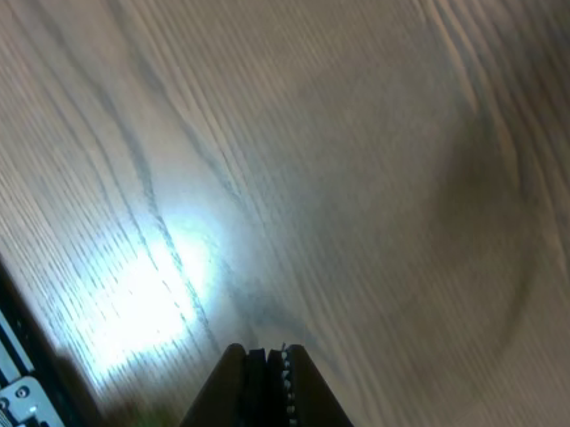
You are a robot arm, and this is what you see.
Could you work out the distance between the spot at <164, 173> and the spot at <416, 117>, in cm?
~19.5 centimetres
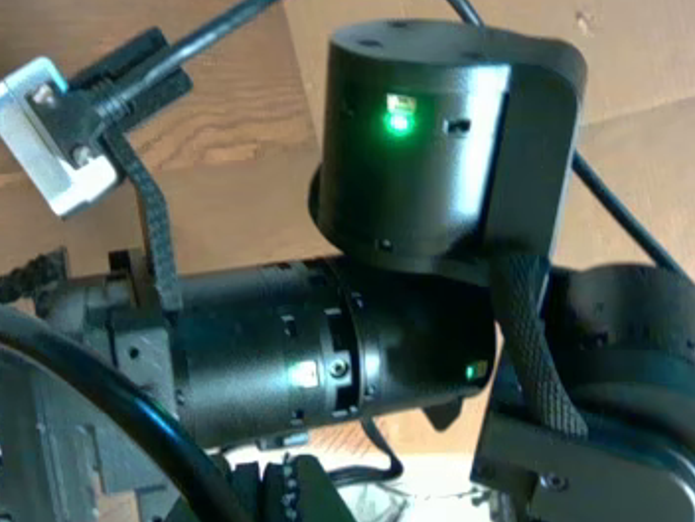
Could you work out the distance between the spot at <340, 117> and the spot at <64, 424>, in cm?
~10.0 centimetres
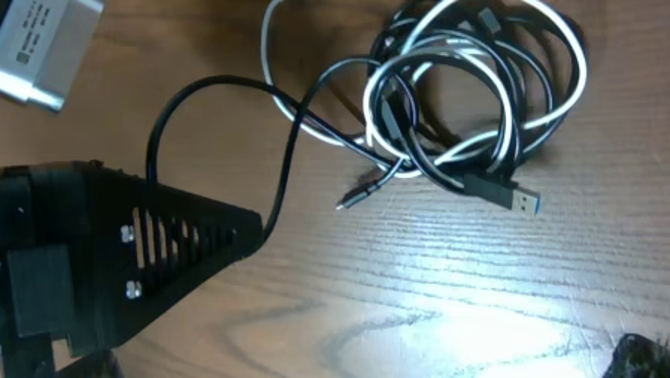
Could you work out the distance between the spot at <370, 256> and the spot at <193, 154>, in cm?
~14.8 centimetres
